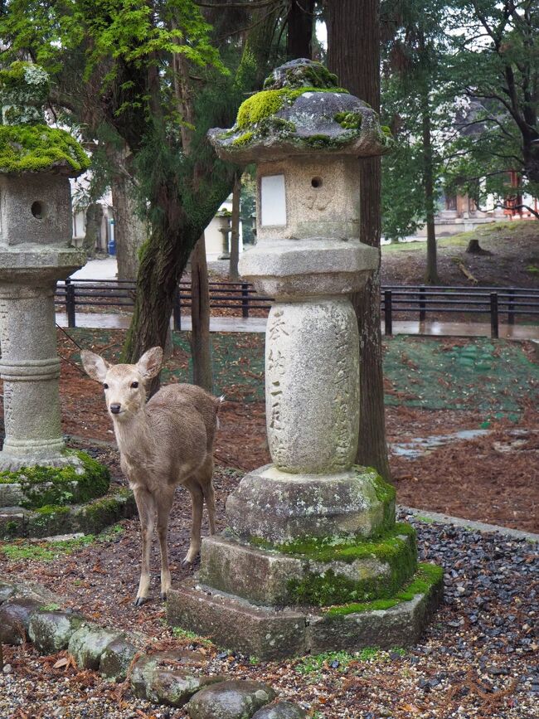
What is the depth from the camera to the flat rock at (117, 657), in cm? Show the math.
Opposite edges: (124, 638), (108, 680)
Real size across the view ~ 23.9 cm
Size in pixels = sqrt((124 - 108)**2 + (680 - 638)**2) = 45 px
Focal length ~ 930 px
Depth = focal length * real size / size in pixels = 930 * 23.9 / 45 = 493.9 cm
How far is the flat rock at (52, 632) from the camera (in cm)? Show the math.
Opposite edges: (29, 621), (83, 621)
Real size across the view ~ 31.2 cm
Size in pixels = 83 - 29 = 54 px
Depth = focal length * real size / size in pixels = 930 * 31.2 / 54 = 537.3 cm
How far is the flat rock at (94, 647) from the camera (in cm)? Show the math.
Opposite edges: (105, 629), (79, 668)
Real size across the view ~ 26.1 cm
Size in pixels = sqrt((105 - 79)**2 + (668 - 629)**2) = 47 px
Depth = focal length * real size / size in pixels = 930 * 26.1 / 47 = 516.4 cm
